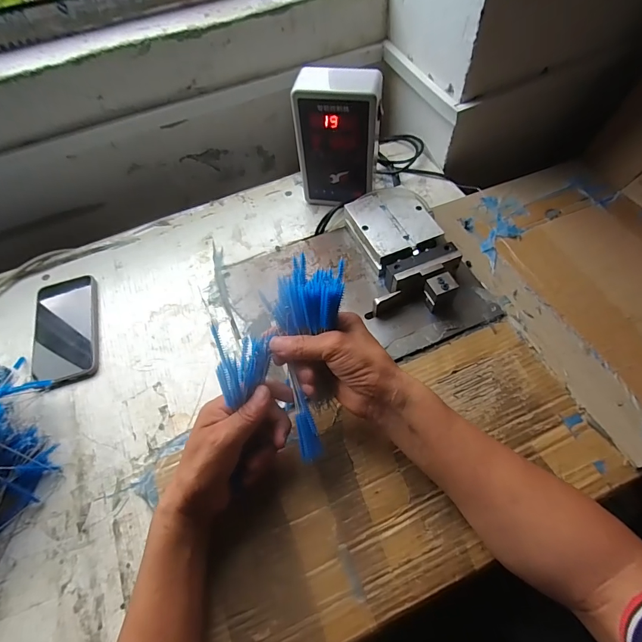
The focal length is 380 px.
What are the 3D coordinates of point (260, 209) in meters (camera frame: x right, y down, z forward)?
(-0.099, -0.182, 0.622)

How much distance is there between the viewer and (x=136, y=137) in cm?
61.7

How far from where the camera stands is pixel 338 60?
65.2cm

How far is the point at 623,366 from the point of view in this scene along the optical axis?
439mm

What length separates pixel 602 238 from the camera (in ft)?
1.77

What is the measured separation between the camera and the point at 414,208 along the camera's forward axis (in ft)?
1.72

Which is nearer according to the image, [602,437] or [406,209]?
[602,437]

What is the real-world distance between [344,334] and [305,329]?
0.04 metres

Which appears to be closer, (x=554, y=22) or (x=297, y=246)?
(x=297, y=246)

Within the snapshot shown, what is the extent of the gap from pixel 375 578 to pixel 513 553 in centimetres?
12.2

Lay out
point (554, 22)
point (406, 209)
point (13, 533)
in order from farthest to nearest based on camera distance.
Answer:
1. point (554, 22)
2. point (406, 209)
3. point (13, 533)

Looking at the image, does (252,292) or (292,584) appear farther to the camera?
(252,292)

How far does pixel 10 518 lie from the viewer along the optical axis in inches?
15.33

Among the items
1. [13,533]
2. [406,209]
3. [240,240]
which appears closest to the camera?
[13,533]

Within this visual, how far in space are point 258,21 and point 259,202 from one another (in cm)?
25.6

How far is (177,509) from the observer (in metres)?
0.32

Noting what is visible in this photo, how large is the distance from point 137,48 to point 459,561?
73.2cm

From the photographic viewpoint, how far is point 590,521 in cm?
30.4

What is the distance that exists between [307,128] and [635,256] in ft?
1.58

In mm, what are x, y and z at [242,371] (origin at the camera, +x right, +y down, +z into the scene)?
(-75, 49, 365)

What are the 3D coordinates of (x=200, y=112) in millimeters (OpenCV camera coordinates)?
(-199, -345, 630)

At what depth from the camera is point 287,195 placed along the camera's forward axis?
25.15 inches

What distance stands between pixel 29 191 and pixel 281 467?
23.85 inches
